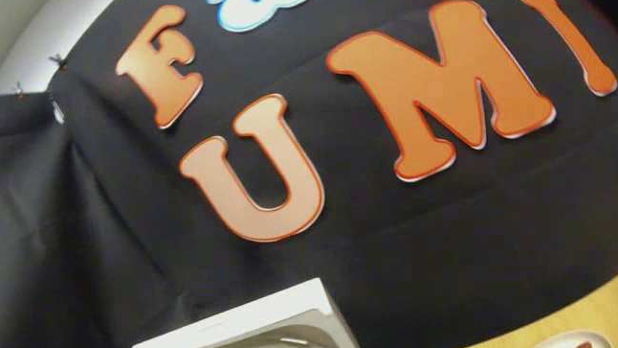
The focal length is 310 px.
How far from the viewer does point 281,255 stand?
0.694 metres

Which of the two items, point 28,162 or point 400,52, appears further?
point 28,162

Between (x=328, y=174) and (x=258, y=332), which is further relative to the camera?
(x=328, y=174)

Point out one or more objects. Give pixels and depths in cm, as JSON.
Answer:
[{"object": "lid", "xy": [275, 333], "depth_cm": 22.0}]

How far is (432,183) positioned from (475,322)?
38.7 cm

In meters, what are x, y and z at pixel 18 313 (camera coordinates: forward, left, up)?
(0.341, 0.569, -0.292)

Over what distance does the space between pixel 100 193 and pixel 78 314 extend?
442 mm

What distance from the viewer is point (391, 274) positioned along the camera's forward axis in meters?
0.619

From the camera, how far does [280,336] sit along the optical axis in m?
0.221

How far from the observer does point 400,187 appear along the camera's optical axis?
0.581m

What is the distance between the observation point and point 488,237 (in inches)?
21.41

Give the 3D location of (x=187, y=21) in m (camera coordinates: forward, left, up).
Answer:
(0.636, 0.260, 0.447)

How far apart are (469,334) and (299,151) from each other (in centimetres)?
62.3

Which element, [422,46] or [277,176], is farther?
[277,176]

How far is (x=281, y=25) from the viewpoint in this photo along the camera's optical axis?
1.903 ft

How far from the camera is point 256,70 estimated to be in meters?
0.613

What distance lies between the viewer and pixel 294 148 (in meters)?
0.621

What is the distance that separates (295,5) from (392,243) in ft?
1.932
